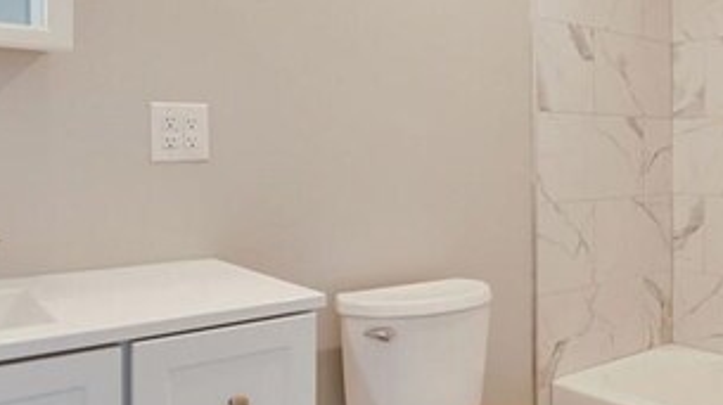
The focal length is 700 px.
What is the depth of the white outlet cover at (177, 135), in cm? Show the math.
Edge pixels: (150, 132), (210, 132)
True size ≈ 13.4 cm
Size in the image = 210 − 150 = 60 px
Depth = focal length × true size / size in the image = 700 × 13.4 / 60 = 156.3 cm
